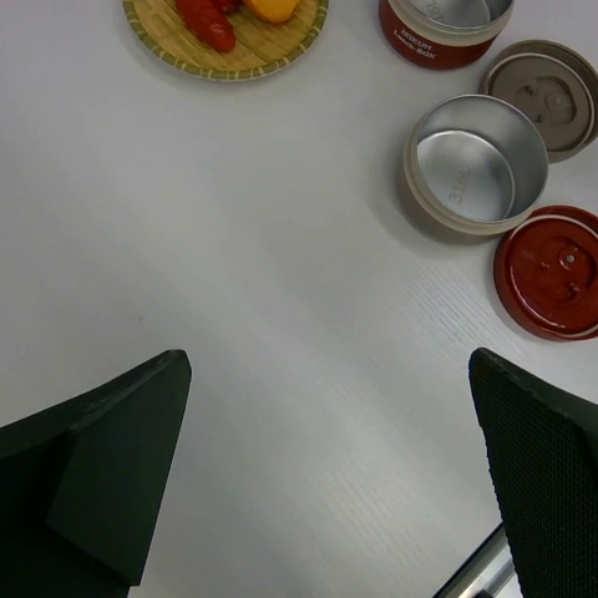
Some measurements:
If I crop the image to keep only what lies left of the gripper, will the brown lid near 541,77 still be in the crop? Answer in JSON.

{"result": "no"}

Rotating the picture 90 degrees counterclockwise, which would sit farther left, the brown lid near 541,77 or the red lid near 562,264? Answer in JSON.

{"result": "the brown lid"}

